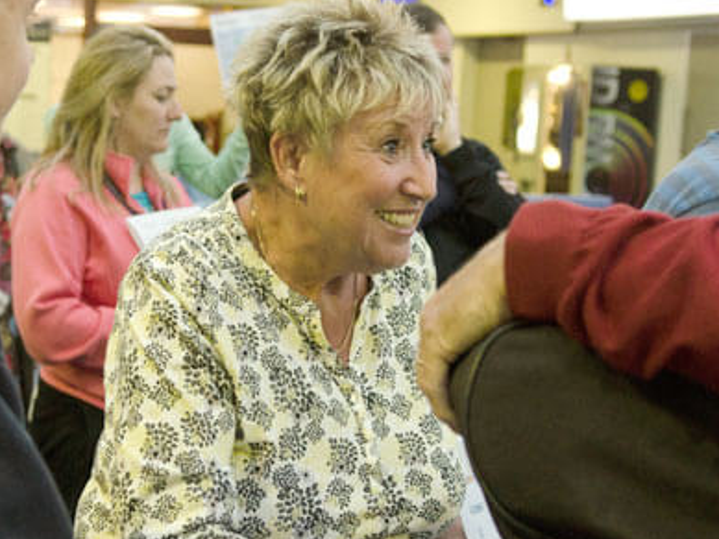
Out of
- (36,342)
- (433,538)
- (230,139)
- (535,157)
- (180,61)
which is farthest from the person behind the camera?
(180,61)

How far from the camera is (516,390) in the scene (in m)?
1.00

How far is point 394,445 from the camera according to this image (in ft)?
6.28

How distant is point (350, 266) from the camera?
1.96 meters

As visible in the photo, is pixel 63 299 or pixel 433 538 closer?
pixel 433 538

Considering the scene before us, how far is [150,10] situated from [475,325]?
12.5m

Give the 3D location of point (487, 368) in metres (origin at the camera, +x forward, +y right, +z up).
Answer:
(1.02, 0.10, -0.08)

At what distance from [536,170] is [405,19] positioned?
7.94 m

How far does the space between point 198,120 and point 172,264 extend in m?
10.6

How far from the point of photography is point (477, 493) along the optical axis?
6.91ft

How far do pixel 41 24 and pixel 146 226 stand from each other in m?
9.32

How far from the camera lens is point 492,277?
103 centimetres

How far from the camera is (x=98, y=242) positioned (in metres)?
3.58

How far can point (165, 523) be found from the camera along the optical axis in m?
1.62

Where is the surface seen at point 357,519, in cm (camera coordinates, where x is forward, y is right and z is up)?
(183, 0, -37)

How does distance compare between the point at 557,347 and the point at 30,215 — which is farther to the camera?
the point at 30,215

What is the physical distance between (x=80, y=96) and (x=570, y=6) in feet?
19.3

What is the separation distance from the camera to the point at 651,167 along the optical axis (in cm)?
858

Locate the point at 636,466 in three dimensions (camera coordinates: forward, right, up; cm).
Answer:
(98, 22, -15)

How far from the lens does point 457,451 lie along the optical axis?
6.64 ft

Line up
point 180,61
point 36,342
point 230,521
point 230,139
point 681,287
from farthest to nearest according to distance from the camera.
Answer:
1. point 180,61
2. point 230,139
3. point 36,342
4. point 230,521
5. point 681,287

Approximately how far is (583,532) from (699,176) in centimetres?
147

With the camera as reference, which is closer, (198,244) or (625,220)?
(625,220)
